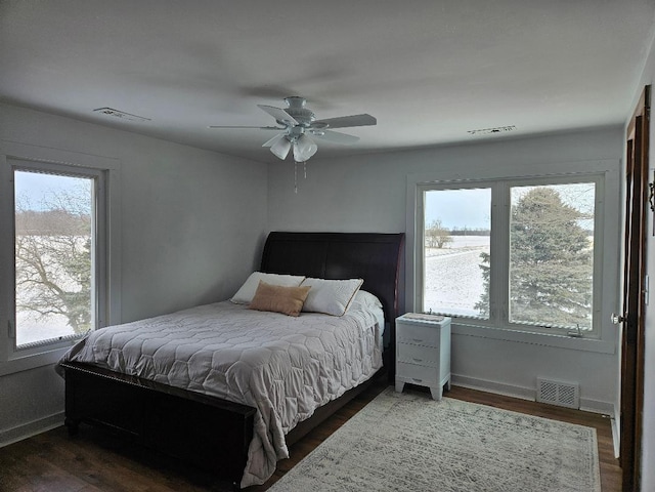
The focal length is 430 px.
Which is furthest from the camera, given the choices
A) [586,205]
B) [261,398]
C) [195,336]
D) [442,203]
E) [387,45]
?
[442,203]

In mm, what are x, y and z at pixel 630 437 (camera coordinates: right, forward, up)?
(1705, 2389, -1072)

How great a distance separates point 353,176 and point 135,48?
311 cm

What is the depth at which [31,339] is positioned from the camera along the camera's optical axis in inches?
129

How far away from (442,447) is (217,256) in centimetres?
307

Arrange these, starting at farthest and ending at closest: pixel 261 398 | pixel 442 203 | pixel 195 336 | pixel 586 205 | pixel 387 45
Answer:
pixel 442 203
pixel 586 205
pixel 195 336
pixel 261 398
pixel 387 45

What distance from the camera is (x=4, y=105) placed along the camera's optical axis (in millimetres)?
3010

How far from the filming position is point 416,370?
4008mm

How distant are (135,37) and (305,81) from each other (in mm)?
926

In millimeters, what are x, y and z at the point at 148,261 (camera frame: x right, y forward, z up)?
(-1705, 4059, -151)

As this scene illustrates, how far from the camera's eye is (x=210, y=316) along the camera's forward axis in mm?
3875

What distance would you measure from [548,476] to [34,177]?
420 centimetres

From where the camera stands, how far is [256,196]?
5.41 metres

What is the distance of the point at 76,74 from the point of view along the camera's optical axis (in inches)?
95.3

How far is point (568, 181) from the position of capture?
150 inches

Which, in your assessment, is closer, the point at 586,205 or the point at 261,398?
the point at 261,398

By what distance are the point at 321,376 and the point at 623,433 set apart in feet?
6.20

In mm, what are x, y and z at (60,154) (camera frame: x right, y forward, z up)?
(-2093, 3338, 719)

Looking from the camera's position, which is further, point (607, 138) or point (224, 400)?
point (607, 138)

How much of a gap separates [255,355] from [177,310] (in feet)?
6.70

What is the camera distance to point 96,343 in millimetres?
3111

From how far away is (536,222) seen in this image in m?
3.98

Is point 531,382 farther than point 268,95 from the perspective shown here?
Yes
